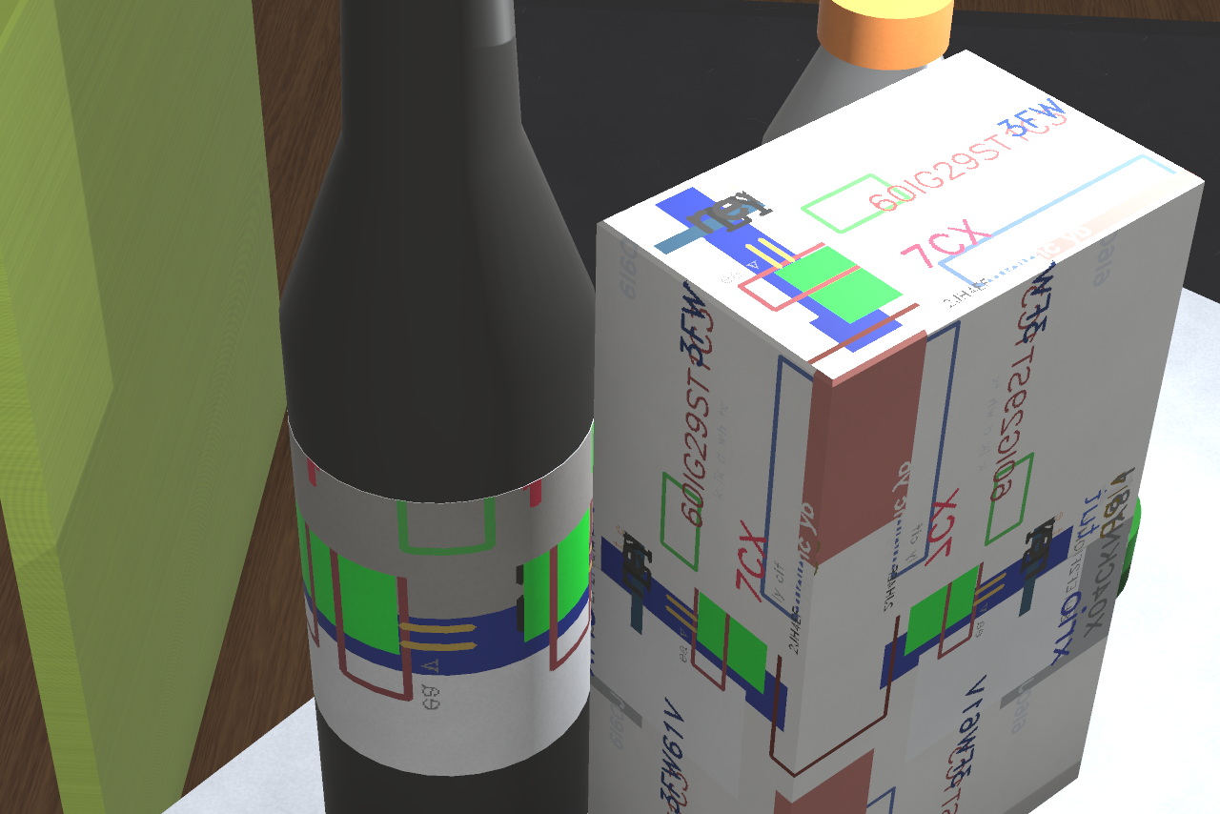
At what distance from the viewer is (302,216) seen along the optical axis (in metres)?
3.217

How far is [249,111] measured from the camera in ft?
8.418

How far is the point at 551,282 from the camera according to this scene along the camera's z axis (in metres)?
0.421

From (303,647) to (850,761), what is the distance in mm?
2166

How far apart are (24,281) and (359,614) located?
136.6 cm

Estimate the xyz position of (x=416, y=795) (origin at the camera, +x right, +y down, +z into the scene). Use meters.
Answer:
(-0.040, 0.081, 0.483)

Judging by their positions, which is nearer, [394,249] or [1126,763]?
[394,249]

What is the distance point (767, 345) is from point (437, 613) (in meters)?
0.098

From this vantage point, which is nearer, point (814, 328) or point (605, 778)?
point (814, 328)

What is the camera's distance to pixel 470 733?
0.471 meters

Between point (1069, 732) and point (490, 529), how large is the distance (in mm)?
155

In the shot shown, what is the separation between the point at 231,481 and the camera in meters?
2.573

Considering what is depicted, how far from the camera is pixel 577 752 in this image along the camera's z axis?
49.9 cm

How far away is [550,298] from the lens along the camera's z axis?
0.421 metres

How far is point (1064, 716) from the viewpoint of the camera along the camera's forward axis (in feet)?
1.672

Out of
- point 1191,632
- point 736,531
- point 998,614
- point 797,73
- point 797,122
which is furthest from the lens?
point 797,73

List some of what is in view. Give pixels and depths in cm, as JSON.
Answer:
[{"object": "box", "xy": [875, 454], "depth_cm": 40.0}]

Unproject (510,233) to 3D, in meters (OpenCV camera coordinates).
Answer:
(-0.018, -0.031, 0.411)
